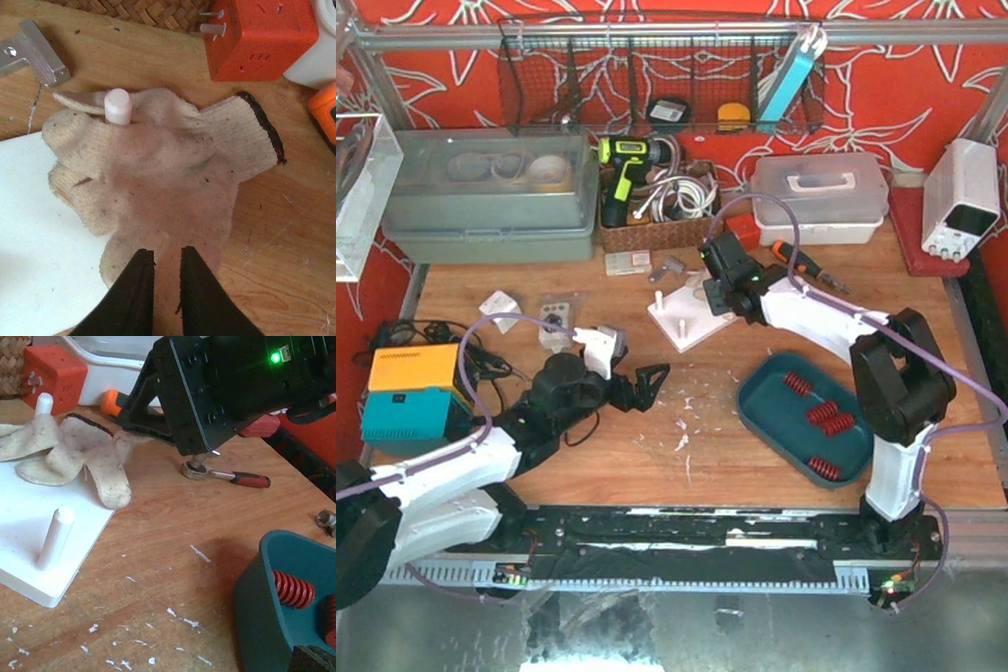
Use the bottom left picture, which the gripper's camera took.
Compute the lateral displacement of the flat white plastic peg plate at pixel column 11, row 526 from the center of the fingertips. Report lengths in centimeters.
It comes to 8.9 cm left.

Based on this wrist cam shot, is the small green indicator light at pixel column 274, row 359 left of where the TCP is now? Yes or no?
No.

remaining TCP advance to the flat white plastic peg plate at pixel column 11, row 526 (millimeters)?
Approximately 174 mm.

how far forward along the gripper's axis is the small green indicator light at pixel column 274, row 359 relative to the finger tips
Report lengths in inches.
The small green indicator light at pixel column 274, row 359 is 4.5 in ahead.

